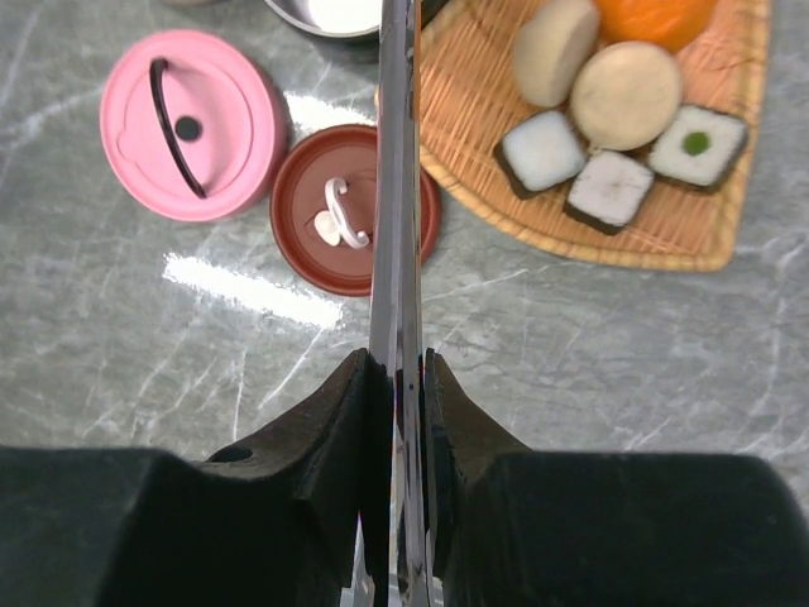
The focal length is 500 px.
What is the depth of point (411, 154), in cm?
14.0
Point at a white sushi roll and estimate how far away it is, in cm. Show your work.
Location: (700, 148)
Endpoints: (663, 135), (739, 159)
Size in pixels = √((739 - 663)² + (159 - 135)²) = 80 px
Actual size ≈ 4.2 cm
Distance from the camera = focal length · actual size / size in pixels = 500 · 4.2 / 80 = 26.2 cm
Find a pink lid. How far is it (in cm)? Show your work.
Location: (195, 148)
Endpoints: (148, 38), (235, 212)
Size in pixels = √((235 - 148)² + (212 - 38)²) = 195 px
Actual size ≈ 12.3 cm
Distance from the camera = focal length · actual size / size in pixels = 500 · 12.3 / 195 = 31.5 cm
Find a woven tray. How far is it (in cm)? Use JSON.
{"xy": [684, 230], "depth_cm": 30.3}
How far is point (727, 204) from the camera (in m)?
0.29
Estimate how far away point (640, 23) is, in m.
0.27
